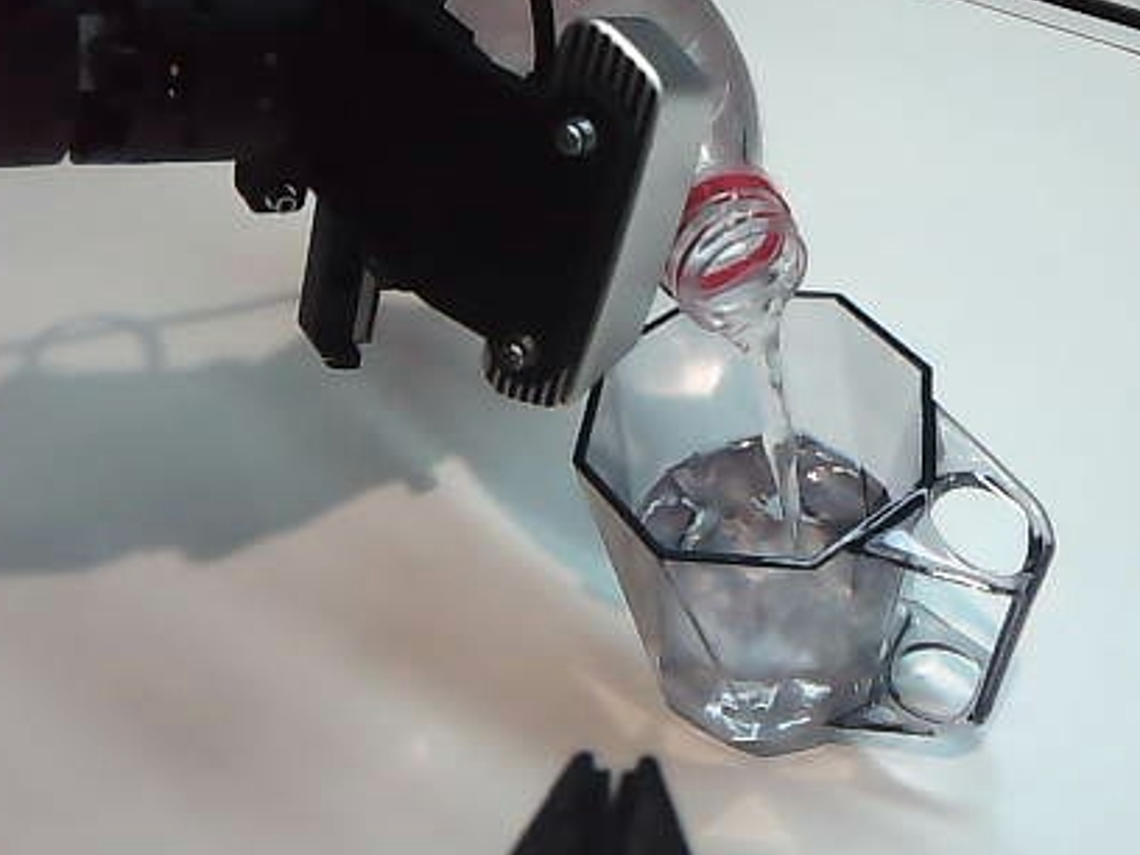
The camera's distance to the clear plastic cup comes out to 300 mm.
